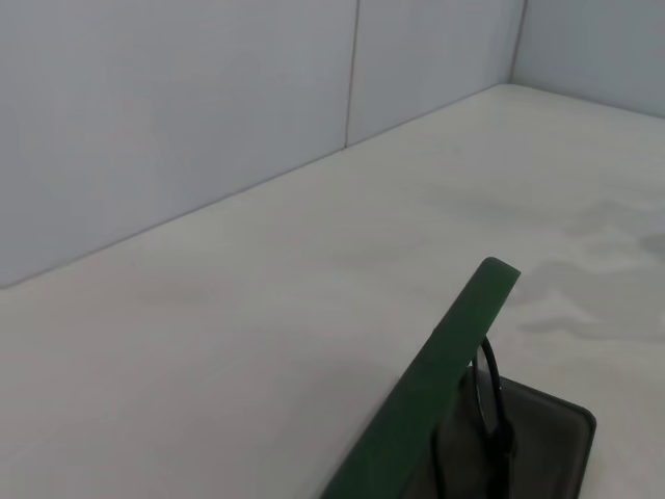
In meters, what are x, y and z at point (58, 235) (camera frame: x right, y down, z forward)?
(-0.161, -0.010, 0.386)

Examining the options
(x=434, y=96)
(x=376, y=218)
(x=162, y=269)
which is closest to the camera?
(x=162, y=269)

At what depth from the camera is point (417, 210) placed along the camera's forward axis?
19.86 inches

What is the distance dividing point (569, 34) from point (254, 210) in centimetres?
53.9

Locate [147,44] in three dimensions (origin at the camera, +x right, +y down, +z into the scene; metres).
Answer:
(-0.106, -0.124, 0.381)

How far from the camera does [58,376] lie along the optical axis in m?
0.311

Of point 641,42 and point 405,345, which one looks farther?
point 641,42

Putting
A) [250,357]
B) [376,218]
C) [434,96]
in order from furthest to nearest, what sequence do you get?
1. [434,96]
2. [376,218]
3. [250,357]

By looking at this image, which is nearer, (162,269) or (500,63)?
(162,269)

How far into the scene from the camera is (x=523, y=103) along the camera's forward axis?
0.793 meters

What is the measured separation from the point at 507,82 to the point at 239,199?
52.9 centimetres

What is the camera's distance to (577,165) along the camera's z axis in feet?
2.016

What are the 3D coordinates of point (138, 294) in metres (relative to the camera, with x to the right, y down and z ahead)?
(-0.110, 0.025, 0.375)

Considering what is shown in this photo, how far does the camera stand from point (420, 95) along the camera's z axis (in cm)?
68.9

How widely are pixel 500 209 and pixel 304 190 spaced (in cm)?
16.0

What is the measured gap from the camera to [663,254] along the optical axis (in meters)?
0.468

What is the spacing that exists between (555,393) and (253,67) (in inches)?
11.82

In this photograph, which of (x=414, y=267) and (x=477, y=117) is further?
(x=477, y=117)

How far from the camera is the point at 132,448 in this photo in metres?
0.276

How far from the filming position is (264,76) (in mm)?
476

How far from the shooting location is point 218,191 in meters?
0.486

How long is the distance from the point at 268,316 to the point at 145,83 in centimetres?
16.3

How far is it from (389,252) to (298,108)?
160mm
